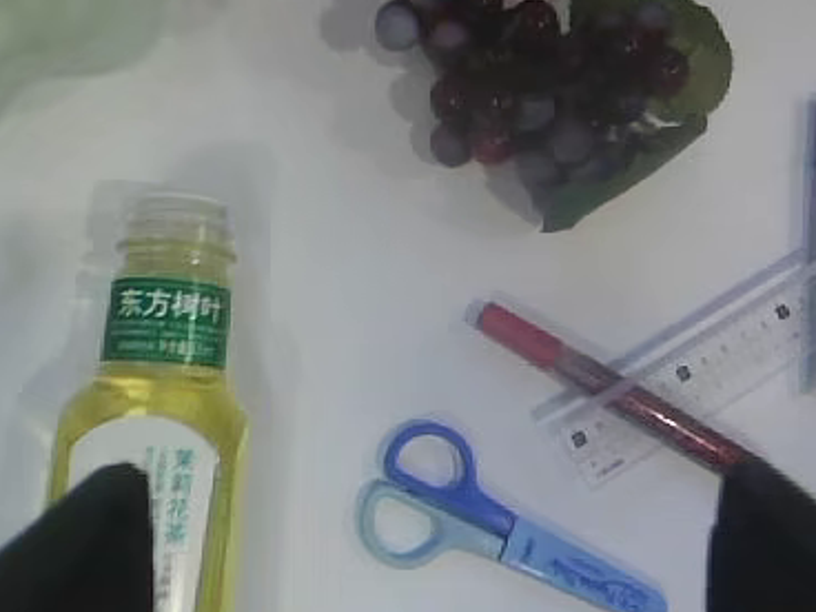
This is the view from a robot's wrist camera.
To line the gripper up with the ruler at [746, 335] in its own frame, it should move 0.128 m right and 0.115 m down.
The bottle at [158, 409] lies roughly 0.235 m from the fingertips.
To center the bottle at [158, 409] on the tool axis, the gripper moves 0.083 m left and 0.096 m down.
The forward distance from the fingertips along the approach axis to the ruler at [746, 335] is 0.293 m.
